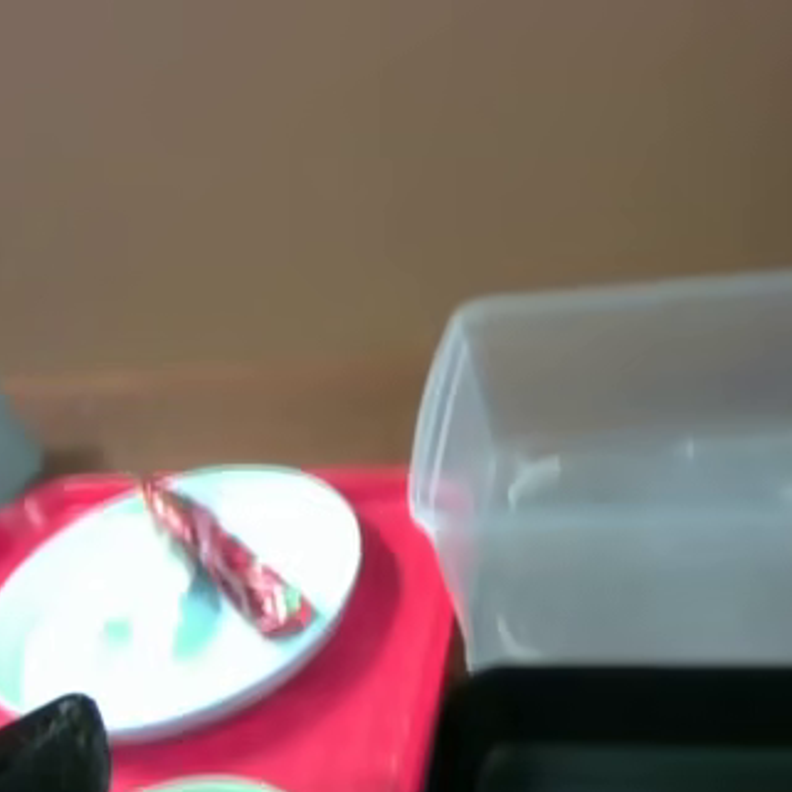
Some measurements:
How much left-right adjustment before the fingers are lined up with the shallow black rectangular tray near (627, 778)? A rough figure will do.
Probably 2 in to the right.
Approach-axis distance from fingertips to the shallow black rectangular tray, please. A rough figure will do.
Around 6 in forward.
